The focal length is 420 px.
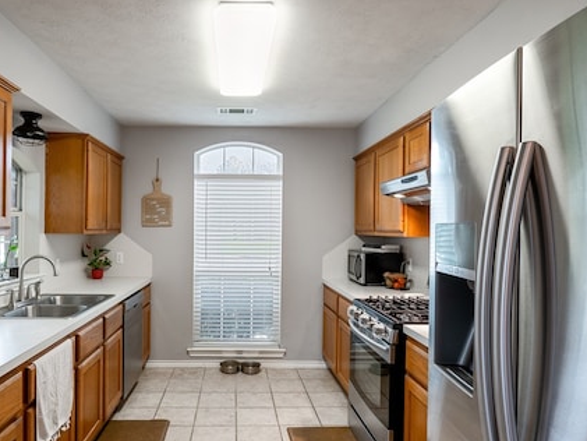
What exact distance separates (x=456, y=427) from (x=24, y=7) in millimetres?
2392

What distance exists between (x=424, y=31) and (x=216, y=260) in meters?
2.87

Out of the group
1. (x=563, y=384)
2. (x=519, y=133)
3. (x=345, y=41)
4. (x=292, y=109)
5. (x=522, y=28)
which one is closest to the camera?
(x=563, y=384)

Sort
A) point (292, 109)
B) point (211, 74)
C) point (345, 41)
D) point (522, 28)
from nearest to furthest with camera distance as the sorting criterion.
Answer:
point (522, 28) → point (345, 41) → point (211, 74) → point (292, 109)

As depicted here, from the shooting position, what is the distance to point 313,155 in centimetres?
444

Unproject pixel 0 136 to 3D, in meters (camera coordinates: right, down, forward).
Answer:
(-1.42, -0.41, 1.89)

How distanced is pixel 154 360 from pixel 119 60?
9.70 ft

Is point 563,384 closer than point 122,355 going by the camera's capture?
Yes

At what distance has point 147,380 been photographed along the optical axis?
378 centimetres

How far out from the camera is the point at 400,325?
2236 millimetres

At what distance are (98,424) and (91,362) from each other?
1.56 ft

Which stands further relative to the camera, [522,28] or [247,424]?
[247,424]

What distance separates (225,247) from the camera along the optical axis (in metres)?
4.35

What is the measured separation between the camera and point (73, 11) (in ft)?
6.31

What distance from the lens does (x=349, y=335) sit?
3351 millimetres

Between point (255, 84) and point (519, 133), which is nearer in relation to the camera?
point (519, 133)

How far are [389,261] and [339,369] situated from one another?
1.03m

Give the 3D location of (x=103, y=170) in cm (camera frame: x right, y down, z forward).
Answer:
(-167, -43, 354)

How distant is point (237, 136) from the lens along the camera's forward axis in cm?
432

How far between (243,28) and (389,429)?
2169 millimetres

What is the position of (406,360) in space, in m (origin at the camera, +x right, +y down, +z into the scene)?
(0.56, 0.71, 2.21)

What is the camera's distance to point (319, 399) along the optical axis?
353 centimetres

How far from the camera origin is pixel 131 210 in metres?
4.18
